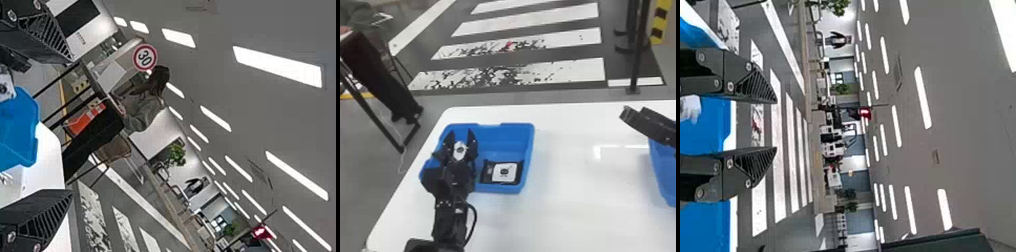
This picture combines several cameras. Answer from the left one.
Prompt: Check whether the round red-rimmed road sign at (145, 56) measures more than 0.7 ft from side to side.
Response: yes

